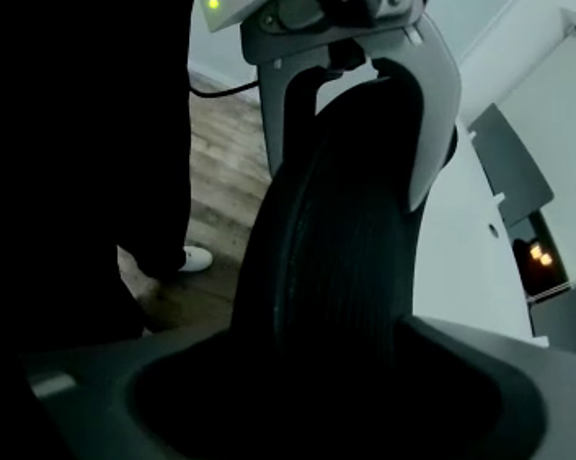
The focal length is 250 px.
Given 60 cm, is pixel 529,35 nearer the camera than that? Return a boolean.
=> False
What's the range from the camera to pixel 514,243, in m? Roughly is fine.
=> 0.83 m
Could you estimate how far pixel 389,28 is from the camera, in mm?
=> 80 mm
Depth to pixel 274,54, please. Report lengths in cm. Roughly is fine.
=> 11 cm
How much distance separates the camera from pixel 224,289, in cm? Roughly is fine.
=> 119 cm
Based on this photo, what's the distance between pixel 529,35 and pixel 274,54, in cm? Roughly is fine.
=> 191 cm
